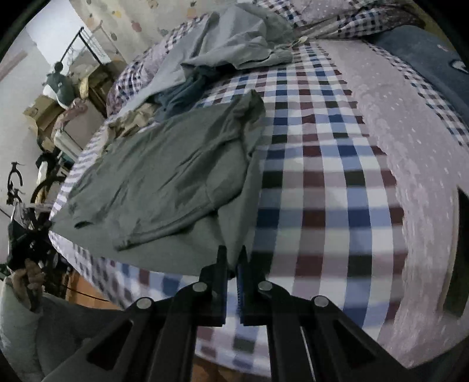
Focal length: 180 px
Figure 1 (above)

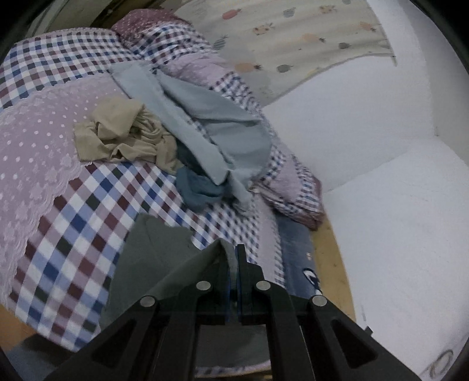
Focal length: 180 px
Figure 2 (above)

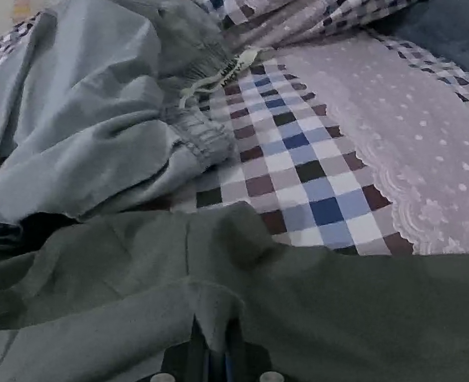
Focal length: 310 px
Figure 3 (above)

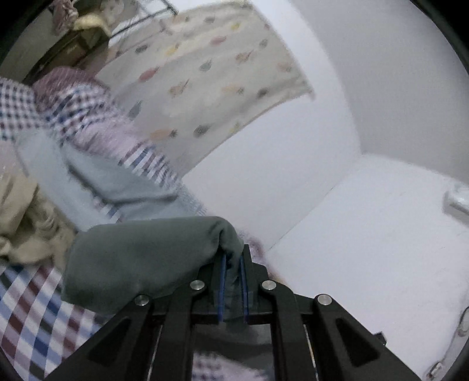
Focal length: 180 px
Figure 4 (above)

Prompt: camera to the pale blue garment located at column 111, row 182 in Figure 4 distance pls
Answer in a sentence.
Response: I'd say 57.6 cm.

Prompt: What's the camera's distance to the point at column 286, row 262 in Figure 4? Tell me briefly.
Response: 150.5 cm, roughly.

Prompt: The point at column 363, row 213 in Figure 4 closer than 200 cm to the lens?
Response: yep

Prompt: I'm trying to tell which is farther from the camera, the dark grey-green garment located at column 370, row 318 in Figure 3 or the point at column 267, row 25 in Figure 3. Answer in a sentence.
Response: The point at column 267, row 25 in Figure 3 is further.

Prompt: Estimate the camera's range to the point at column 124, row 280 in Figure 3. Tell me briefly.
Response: About 21.0 cm from the camera.

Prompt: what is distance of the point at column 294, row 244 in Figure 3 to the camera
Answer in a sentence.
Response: I'd say 23.2 cm.

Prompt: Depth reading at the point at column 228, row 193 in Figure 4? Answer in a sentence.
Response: I'd estimate 139.0 cm.

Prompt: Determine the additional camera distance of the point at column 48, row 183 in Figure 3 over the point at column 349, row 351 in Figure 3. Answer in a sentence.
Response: My estimate is 6.2 cm.

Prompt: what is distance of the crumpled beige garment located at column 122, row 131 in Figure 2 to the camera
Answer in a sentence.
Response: I'd say 32.2 cm.

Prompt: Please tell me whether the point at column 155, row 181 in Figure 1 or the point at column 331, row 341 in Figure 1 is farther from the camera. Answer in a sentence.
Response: The point at column 155, row 181 in Figure 1 is deeper.

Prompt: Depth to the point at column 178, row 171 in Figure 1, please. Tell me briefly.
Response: About 24.2 cm from the camera.

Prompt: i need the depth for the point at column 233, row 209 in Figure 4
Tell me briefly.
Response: 145.1 cm from the camera.

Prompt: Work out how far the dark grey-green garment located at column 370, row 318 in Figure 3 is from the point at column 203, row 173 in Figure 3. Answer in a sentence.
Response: I get 21.1 cm.

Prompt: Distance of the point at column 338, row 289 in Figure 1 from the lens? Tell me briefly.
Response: 12.3 cm, roughly.

